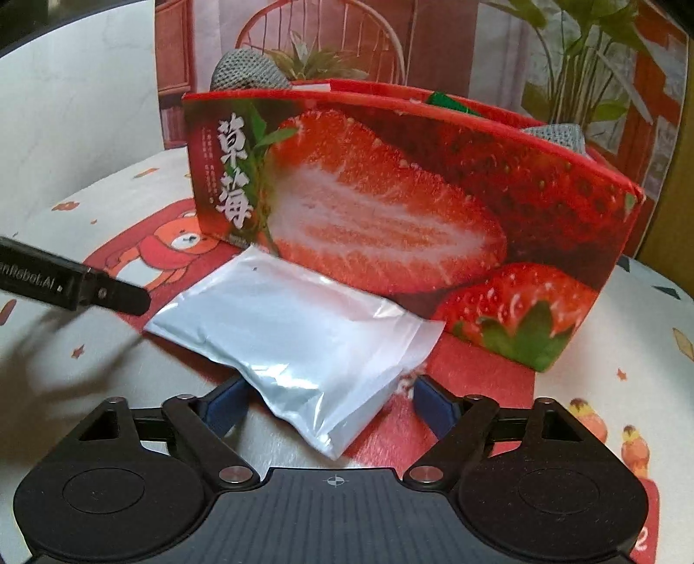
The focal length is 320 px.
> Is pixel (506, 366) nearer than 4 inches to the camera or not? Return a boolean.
False
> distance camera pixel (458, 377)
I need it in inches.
6.8 inches
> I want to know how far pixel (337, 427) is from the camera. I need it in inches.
5.0 inches
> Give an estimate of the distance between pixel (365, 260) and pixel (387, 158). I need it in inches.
2.6 inches
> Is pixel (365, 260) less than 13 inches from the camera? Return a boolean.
True
